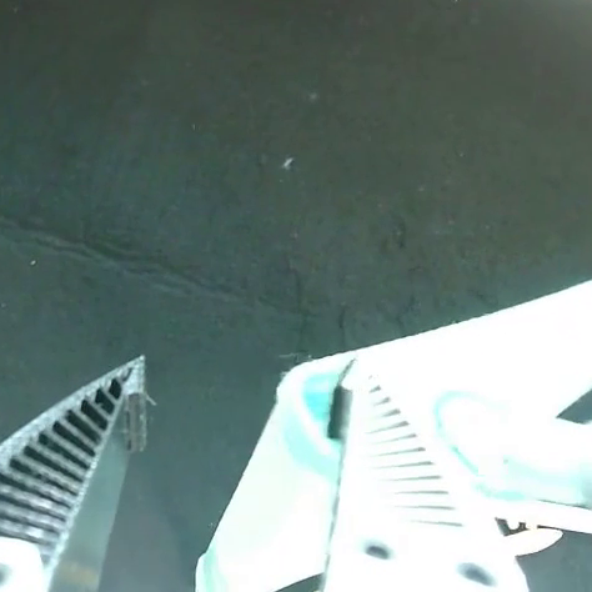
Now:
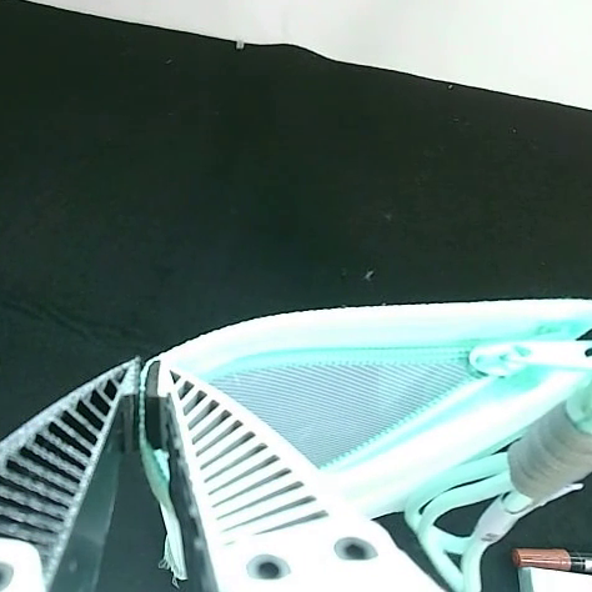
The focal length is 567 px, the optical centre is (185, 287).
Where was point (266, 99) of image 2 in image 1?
out of view
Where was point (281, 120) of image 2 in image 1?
out of view
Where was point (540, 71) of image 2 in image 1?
out of view
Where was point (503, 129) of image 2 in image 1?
out of view
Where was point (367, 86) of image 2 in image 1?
out of view
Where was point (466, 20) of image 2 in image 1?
out of view
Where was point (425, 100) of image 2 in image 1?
out of view
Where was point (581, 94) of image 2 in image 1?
out of view
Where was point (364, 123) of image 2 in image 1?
out of view
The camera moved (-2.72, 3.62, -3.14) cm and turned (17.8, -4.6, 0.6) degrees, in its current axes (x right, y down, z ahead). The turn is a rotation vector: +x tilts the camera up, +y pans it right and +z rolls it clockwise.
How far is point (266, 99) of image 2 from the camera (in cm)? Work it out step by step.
In image 1: out of view, so can't triangulate
Depth by eye ≈ 42.9 cm
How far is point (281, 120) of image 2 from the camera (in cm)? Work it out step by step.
In image 1: out of view, so can't triangulate
Depth by eye ≈ 42.1 cm
